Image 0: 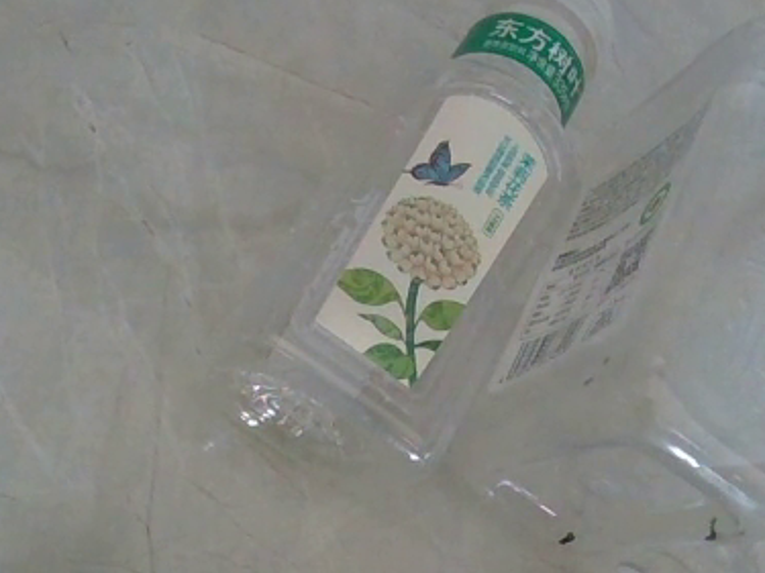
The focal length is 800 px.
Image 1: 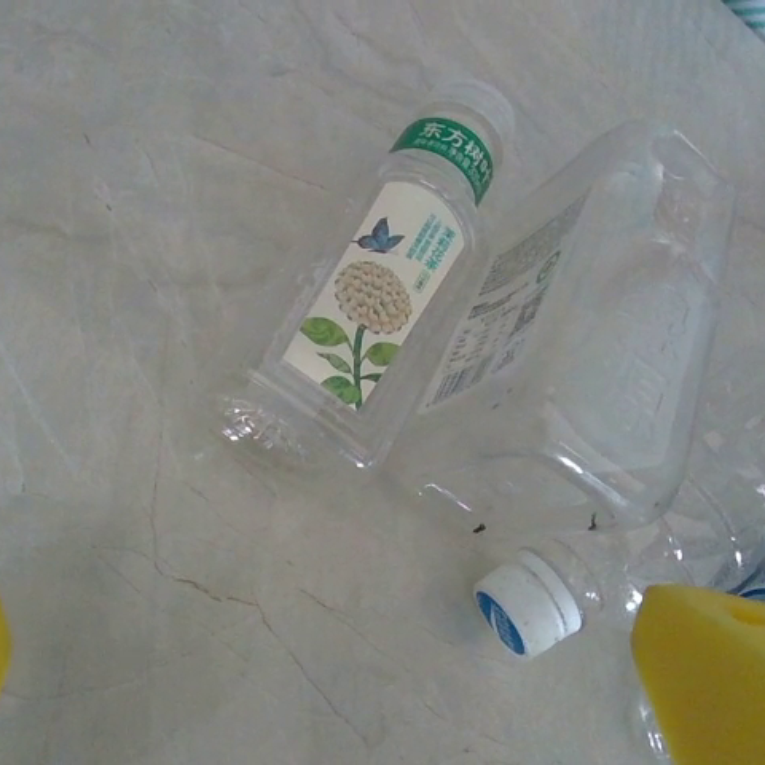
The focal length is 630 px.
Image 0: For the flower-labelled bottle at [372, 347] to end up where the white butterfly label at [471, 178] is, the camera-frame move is 2.4 cm right, 4.0 cm up and 1.9 cm forward.
